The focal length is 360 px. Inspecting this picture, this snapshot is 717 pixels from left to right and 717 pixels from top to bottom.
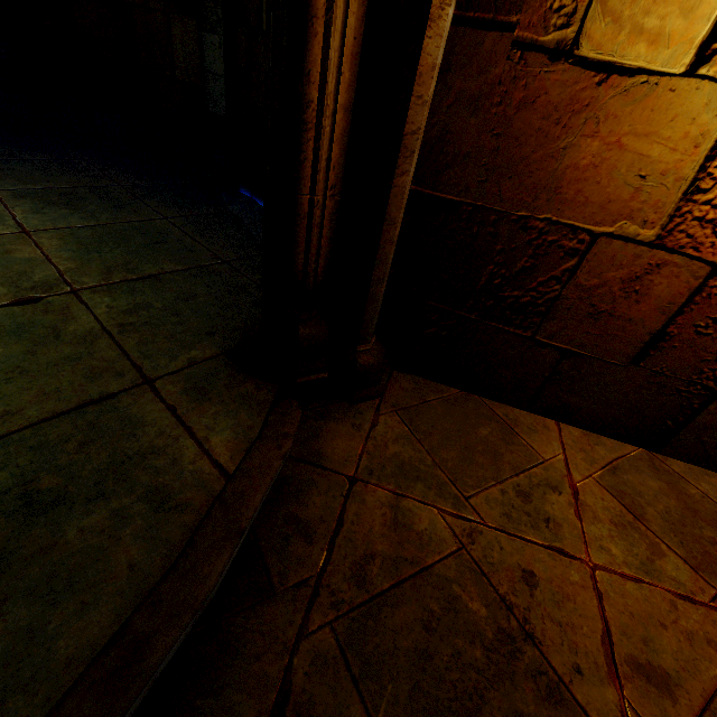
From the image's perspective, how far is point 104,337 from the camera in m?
2.13

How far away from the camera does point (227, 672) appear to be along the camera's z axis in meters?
1.13

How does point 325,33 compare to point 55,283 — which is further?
point 55,283

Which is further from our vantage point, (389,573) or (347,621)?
(389,573)

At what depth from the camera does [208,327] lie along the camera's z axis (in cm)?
238

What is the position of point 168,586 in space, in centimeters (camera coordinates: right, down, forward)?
(-64, 76, 120)

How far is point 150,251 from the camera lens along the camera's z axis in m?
3.07

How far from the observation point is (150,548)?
131cm

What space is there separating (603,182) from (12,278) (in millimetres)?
3540

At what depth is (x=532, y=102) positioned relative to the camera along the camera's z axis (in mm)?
1518

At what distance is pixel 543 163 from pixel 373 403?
1.49 m

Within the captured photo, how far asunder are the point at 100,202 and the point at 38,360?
8.58ft

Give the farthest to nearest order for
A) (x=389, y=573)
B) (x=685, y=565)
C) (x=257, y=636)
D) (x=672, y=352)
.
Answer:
(x=672, y=352) > (x=685, y=565) > (x=389, y=573) > (x=257, y=636)

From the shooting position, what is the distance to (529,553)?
5.29ft

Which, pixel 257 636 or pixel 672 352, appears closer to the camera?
pixel 257 636

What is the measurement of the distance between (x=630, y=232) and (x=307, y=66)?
158 centimetres

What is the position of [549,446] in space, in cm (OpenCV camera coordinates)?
(116, 53, 217)

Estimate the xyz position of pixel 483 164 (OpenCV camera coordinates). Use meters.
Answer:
(0.59, -0.91, 1.69)

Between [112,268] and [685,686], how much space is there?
3.90 metres

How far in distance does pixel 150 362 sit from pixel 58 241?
1.83 m

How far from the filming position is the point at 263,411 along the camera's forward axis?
74.9 inches

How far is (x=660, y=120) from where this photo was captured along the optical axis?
1.44 metres

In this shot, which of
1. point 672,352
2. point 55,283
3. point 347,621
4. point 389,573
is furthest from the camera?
point 55,283
